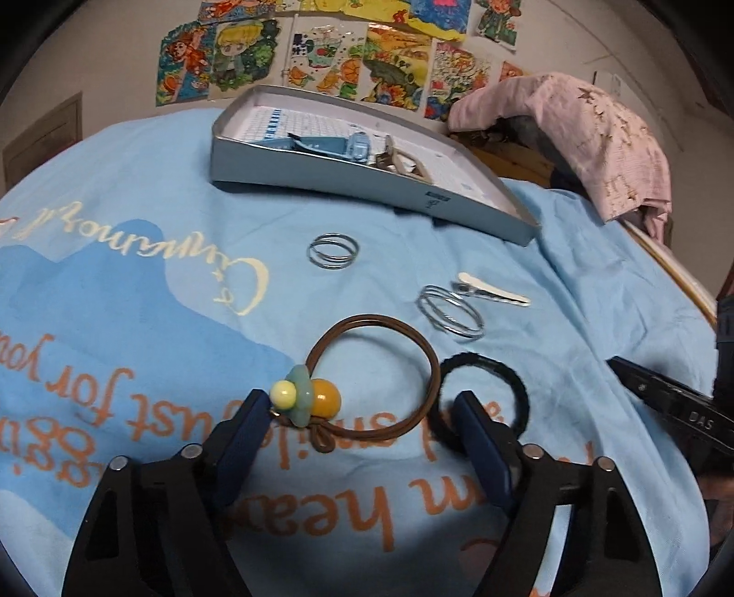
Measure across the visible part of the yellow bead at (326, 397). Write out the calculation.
Real size: about 1.4 cm
Edge pixels: (326, 380), (326, 419)
Size in pixels = 419 - 380 = 39 px
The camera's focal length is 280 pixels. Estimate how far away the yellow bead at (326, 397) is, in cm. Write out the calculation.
Distance = focal length * real size / size in pixels = 280 * 1.4 / 39 = 10.1 cm
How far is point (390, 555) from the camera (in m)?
0.07
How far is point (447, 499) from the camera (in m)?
0.08
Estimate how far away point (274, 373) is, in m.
0.11
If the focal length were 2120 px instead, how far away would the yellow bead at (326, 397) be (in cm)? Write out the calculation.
Distance = focal length * real size / size in pixels = 2120 * 1.4 / 39 = 76.1 cm
